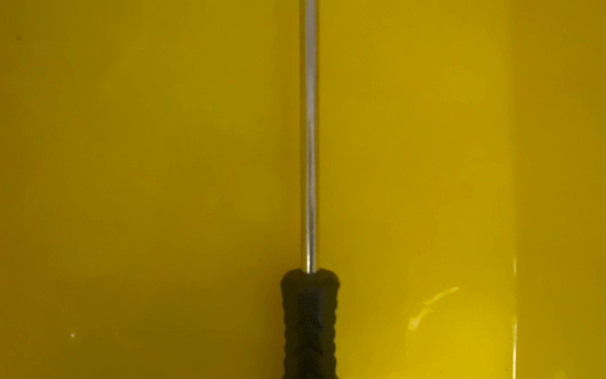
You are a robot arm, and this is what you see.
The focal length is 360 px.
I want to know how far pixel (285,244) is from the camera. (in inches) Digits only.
4.2

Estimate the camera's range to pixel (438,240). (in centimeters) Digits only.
12.1

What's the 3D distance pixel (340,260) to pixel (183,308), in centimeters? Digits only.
4.9

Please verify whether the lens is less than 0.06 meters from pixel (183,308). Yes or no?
no

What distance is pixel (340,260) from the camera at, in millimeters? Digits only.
112

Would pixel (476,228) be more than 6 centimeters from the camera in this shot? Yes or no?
yes

